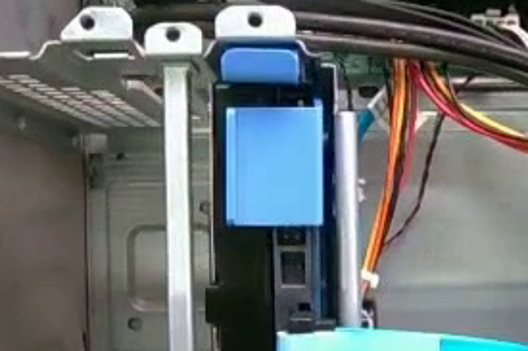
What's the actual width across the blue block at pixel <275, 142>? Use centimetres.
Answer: 2.1
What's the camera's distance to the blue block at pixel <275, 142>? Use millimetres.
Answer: 166
